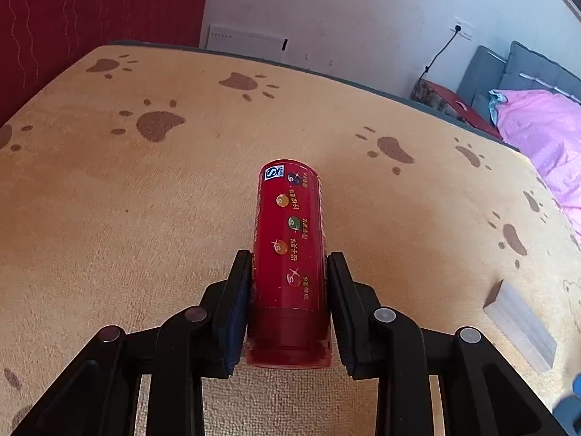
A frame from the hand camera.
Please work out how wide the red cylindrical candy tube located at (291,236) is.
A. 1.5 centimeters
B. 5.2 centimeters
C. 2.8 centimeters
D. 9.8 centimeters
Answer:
C
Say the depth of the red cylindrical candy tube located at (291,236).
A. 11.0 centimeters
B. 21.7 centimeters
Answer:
A
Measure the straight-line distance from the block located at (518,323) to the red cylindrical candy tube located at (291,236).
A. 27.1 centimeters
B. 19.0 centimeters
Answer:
B
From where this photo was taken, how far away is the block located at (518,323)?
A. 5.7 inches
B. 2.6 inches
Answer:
A
